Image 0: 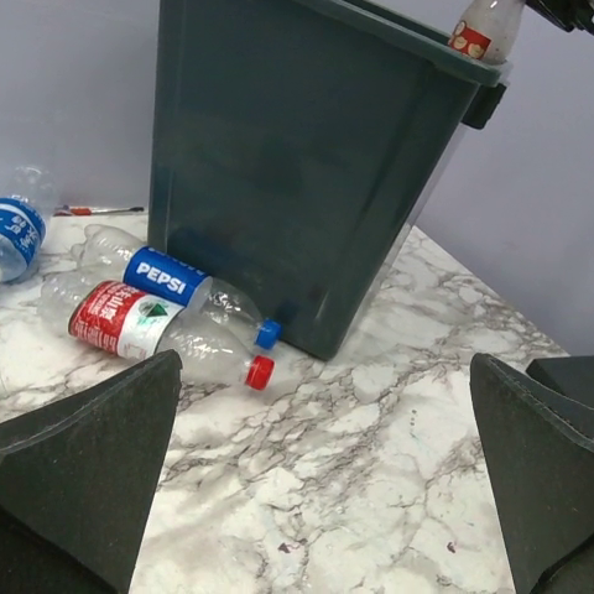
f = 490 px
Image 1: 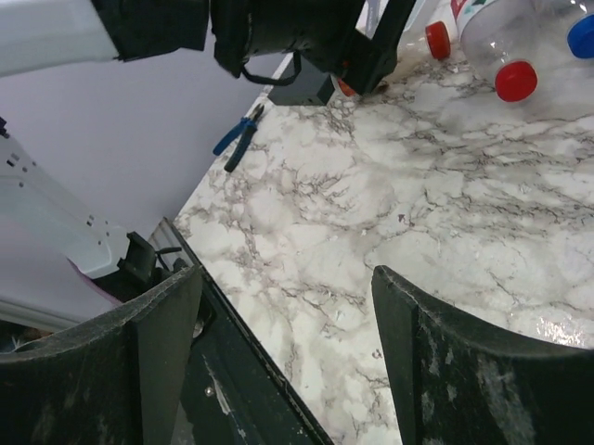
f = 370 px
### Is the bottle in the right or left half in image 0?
left

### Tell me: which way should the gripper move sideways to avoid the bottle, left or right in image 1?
left

